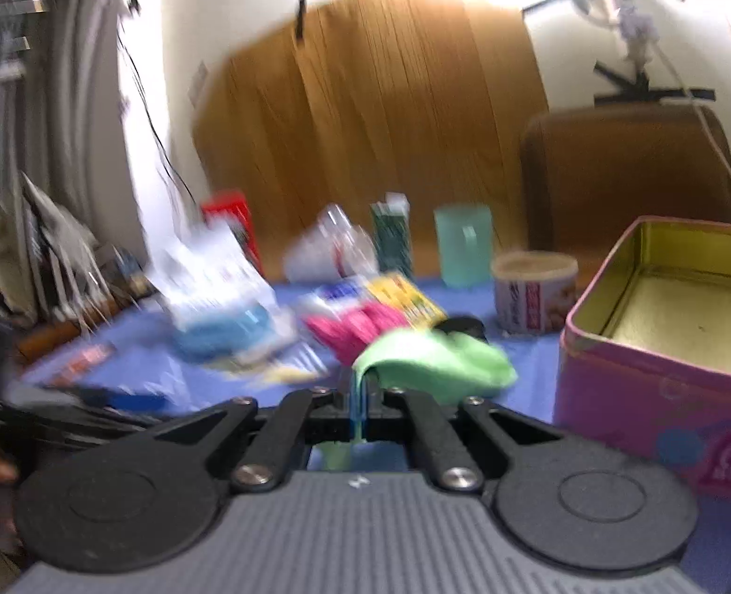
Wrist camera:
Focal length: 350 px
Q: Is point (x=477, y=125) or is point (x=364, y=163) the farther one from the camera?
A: point (x=364, y=163)
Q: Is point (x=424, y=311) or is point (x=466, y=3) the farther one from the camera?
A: point (x=466, y=3)
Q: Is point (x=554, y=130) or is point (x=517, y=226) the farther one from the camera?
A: point (x=517, y=226)
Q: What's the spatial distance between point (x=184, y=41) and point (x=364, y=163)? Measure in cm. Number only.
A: 66.8
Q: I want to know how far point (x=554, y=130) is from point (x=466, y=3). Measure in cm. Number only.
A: 24.9
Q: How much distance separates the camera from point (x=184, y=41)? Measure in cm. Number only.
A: 66.2
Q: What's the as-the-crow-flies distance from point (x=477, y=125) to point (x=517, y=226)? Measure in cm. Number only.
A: 16.6
